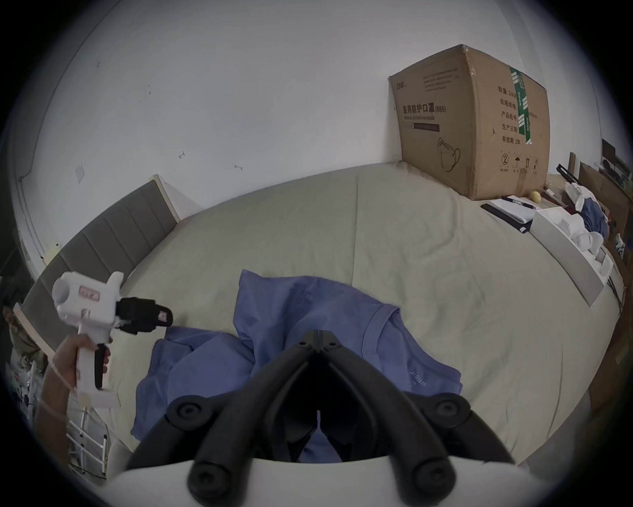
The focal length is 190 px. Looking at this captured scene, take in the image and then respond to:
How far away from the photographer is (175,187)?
95.9 cm

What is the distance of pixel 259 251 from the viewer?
460mm

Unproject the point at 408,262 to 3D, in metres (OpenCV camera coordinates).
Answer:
(0.167, 0.016, 0.313)

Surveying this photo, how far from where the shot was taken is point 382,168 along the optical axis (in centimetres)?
81.9

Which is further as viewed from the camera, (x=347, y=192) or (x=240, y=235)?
(x=347, y=192)

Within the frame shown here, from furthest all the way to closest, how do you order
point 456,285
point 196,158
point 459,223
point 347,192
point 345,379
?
point 196,158 > point 347,192 > point 459,223 > point 456,285 > point 345,379

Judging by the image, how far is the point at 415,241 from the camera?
0.354 m

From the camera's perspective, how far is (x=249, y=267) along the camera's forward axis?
414 mm

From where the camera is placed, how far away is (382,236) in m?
0.390

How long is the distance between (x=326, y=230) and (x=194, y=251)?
18.47 inches

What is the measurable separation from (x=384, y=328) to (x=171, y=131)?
136.2 centimetres

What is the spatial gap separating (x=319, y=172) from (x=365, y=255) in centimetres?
76.9

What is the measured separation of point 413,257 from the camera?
12.64 inches

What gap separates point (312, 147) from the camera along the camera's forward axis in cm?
89.0

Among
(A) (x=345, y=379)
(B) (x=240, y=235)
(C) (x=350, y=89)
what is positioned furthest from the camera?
(C) (x=350, y=89)

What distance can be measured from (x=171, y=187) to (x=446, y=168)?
1.496 meters

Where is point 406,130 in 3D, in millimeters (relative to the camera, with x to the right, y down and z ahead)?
(451, -616, 740)

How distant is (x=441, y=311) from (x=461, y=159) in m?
0.524

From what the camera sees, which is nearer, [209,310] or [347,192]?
[209,310]

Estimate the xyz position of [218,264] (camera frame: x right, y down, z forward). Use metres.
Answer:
(-0.264, 0.028, 0.461)

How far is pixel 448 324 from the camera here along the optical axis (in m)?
0.206

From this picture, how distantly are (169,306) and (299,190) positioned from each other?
652 mm

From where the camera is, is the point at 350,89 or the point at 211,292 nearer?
the point at 211,292
